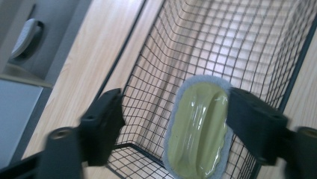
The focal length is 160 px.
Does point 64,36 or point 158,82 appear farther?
point 64,36

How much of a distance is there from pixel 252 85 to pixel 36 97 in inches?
55.47

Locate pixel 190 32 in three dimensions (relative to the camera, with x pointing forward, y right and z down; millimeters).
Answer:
(255, 51, -90)

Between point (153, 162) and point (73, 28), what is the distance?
1402 mm

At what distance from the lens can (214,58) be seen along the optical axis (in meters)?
0.232

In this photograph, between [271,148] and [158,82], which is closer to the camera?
[271,148]

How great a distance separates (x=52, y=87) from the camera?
1251 millimetres

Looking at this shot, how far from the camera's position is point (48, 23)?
146.9 cm

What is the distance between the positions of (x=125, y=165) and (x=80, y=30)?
303mm

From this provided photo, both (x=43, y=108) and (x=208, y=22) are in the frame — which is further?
(x=43, y=108)

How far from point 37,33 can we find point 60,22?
314 millimetres

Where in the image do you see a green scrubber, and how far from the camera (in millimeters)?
(198,129), 170 millimeters

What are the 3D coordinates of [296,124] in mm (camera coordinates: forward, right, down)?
(181, 157, 40)

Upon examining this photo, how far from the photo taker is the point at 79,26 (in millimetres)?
1275

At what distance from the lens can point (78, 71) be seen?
33.9 cm

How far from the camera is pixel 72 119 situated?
1.046ft

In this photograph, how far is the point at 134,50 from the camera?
29.1cm

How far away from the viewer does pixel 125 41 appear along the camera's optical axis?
300 millimetres
